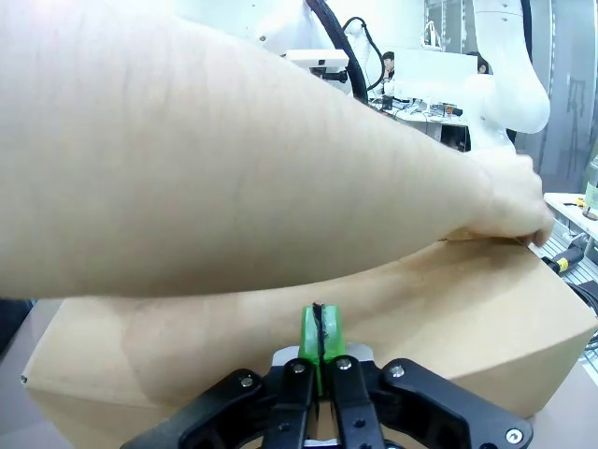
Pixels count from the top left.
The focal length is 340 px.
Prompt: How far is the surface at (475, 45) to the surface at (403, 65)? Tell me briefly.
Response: Just about 249.9 cm.

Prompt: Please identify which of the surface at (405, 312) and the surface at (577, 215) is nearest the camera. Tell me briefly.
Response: I'd say the surface at (405, 312).

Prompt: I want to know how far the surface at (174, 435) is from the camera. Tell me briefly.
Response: The surface at (174, 435) sits about 7.8 cm away.

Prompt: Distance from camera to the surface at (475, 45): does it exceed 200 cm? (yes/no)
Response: yes

